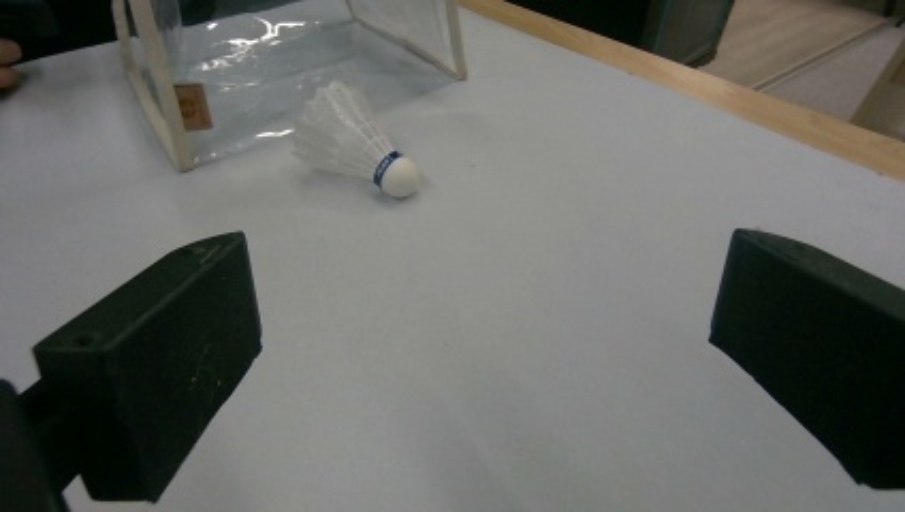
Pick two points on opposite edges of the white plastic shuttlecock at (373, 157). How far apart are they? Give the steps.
Actual span: about 8.9 cm
Opposite edges: (304, 105), (415, 188)
Span in the image = sqrt((415 - 304)^2 + (188 - 105)^2) = 139 px
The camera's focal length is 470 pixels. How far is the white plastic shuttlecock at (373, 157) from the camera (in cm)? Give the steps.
Depth = focal length * actual span / span in the image = 470 * 8.9 / 139 = 30.1 cm
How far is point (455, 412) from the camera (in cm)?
19.7
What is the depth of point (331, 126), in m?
0.290
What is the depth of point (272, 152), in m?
0.344
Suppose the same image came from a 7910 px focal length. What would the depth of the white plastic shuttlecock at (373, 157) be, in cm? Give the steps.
Depth = focal length * actual span / span in the image = 7910 * 8.9 / 139 = 506.5 cm
